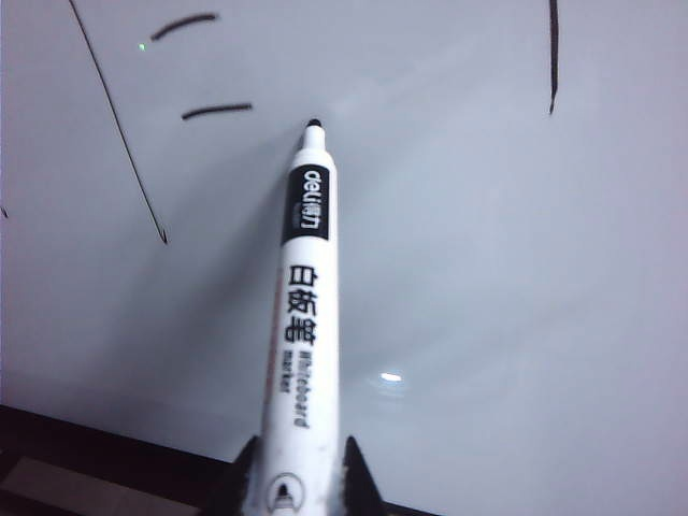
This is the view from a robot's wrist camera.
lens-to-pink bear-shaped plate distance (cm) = Not in frame.
marker pen pixel = (304, 313)
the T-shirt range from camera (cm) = Not in view.
